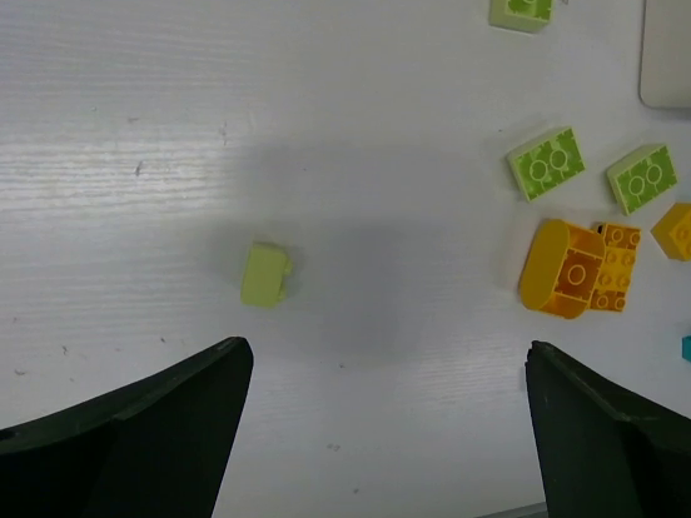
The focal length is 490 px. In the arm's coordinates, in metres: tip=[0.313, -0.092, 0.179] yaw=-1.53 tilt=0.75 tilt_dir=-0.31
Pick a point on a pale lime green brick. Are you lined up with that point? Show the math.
Pale lime green brick: pixel (268, 267)
Spot straight below the gripper: (310, 274)
Error right in the picture ~ -0.027 m
Error up in the picture ~ 0.009 m
Picture right, in the arm's axes = (cos(yaw), sin(yaw)) = (cos(-1.53), sin(-1.53)) = (0.041, -0.999)
Picture up, in the arm's axes = (-sin(yaw), cos(yaw)) = (0.999, 0.041)
Move = error right * picture right + error up * picture up = -0.027 * (0.041, -0.999) + 0.009 * (0.999, 0.041) = (0.008, 0.027) m
Goal = tip + move = (0.313, -0.092) + (0.008, 0.027) = (0.321, -0.065) m
Distance to move = sqrt(0.008**2 + 0.027**2) = 0.028 m
Lined up (within 0.02 m)? 0.028 >= 0.02, so no
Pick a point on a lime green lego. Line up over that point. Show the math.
Lime green lego: pixel (644, 175)
Spot straight below the gripper: (310, 274)
Error right in the picture ~ 0.228 m
Error up in the picture ~ 0.063 m
Picture right, in the arm's axes = (cos(yaw), sin(yaw)) = (cos(-1.53), sin(-1.53)) = (0.041, -0.999)
Picture up, in the arm's axes = (-sin(yaw), cos(yaw)) = (0.999, 0.041)
Move = error right * picture right + error up * picture up = 0.228 * (0.041, -0.999) + 0.063 * (0.999, 0.041) = (0.072, -0.225) m
Goal = tip + move = (0.313, -0.092) + (0.072, -0.225) = (0.385, -0.317) m
Distance to move = sqrt(0.072**2 + (-0.225)**2) = 0.236 m
Lined up already (within 0.02 m)? 0.236 >= 0.02, so no
